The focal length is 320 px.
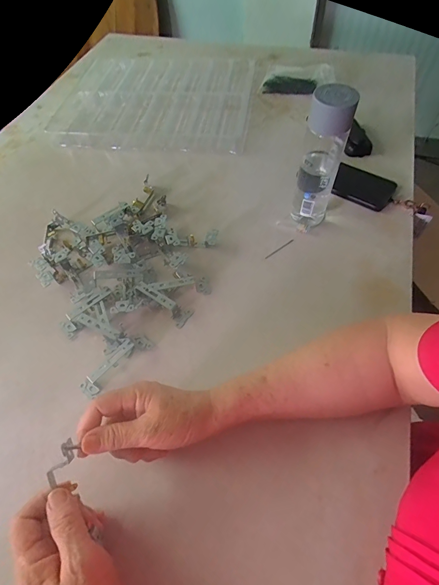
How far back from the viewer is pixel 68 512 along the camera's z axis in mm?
283

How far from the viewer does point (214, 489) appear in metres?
0.35

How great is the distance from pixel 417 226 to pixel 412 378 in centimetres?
35.7

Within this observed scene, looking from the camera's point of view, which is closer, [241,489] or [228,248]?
[241,489]

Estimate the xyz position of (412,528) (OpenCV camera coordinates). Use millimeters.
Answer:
(142, 174, 238)

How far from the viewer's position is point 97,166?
2.208 feet

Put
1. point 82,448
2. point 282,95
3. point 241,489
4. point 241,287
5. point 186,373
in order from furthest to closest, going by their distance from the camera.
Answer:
point 282,95
point 241,287
point 186,373
point 241,489
point 82,448

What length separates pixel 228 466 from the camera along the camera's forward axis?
1.186 feet

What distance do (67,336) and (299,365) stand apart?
322 mm

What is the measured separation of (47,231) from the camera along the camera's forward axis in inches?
22.22

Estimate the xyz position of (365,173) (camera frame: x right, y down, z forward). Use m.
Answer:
(0.280, -0.229, 0.619)

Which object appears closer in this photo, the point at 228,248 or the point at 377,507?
the point at 377,507

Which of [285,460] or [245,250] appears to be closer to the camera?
[285,460]

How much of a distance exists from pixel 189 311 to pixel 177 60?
724 mm

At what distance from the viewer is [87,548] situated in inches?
10.59

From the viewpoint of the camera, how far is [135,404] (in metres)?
0.33

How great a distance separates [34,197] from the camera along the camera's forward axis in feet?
2.09

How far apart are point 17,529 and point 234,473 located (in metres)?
0.21

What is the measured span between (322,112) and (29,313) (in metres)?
0.49

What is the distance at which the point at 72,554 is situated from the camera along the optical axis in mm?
261

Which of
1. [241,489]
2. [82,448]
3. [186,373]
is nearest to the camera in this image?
[82,448]

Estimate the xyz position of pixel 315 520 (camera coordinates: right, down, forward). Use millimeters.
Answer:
(99, 237, 334)

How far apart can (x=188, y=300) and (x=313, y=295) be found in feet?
0.61
